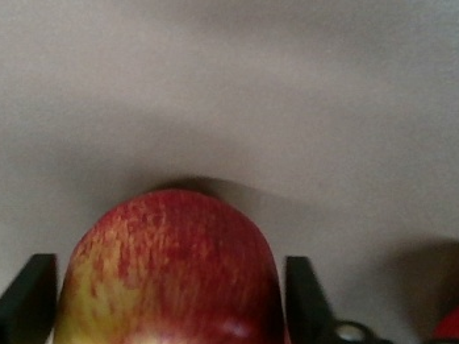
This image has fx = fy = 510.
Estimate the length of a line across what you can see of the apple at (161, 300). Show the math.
Physical size ≈ 6.2 cm
Endpoints: (59, 300), (280, 300)
Size in the image = 280 − 59 = 221 px
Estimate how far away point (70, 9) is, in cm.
16.3
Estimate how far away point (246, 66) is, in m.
0.17
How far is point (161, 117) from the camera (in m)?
0.17
